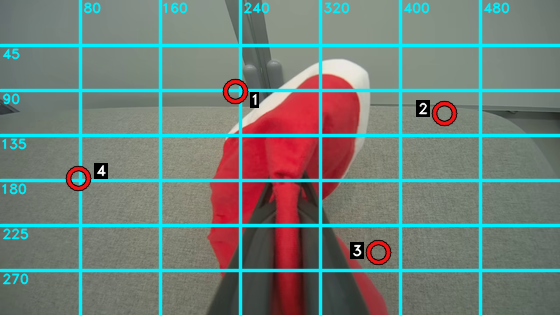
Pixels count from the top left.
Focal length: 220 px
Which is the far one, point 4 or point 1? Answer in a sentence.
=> It's point 1.
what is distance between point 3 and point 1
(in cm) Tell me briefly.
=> Around 54.0 centimetres, point to point.
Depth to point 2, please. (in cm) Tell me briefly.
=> Approximately 29.6 centimetres.
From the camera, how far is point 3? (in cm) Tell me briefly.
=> Somewhere near 20.5 centimetres.
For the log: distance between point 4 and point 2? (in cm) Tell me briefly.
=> About 49.8 centimetres, straight-line.
